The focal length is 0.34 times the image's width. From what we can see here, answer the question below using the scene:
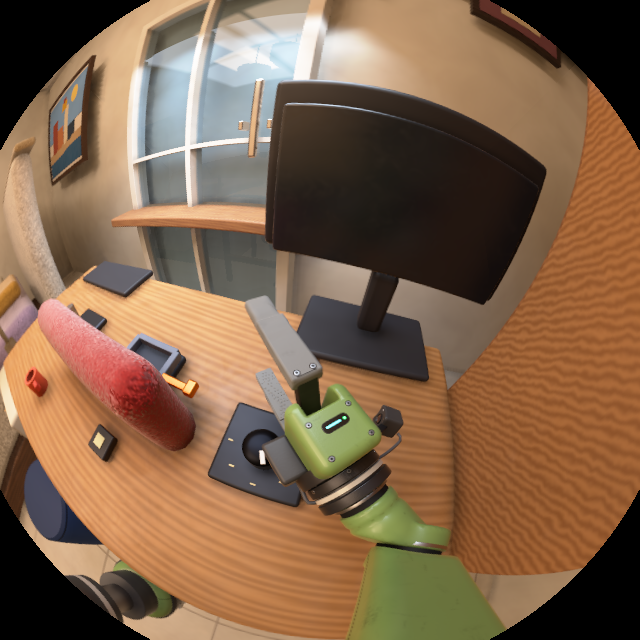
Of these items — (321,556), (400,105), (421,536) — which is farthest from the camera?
(400,105)

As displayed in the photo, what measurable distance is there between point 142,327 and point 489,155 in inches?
28.42

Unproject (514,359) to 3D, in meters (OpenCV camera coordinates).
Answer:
(0.271, 0.055, 0.215)

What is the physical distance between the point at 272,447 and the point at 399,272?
310 mm

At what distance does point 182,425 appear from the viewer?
226 mm

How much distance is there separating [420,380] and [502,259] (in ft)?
0.891

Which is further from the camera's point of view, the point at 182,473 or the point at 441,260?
the point at 441,260

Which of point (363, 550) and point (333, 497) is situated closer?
point (333, 497)

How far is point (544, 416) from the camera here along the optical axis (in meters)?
0.133

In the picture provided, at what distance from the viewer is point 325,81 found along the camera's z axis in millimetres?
174

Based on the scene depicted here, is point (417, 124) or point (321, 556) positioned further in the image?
point (417, 124)

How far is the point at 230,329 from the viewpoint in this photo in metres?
0.426

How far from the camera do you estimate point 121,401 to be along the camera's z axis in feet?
0.461

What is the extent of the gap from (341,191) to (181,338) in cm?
40.2

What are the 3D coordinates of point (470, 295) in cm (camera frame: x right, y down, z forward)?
(27.1, -4.4, 32.7)

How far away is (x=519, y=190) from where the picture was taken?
187mm

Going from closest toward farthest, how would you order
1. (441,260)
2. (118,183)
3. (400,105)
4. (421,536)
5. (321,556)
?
1. (421,536)
2. (321,556)
3. (400,105)
4. (441,260)
5. (118,183)

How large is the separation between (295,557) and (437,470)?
0.249 meters

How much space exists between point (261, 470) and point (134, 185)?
4.799ft

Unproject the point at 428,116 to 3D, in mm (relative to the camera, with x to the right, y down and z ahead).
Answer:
(150, -281, 180)

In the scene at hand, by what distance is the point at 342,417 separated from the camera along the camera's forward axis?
0.408 feet

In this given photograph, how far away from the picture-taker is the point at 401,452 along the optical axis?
282mm

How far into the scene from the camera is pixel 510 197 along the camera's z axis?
0.660ft
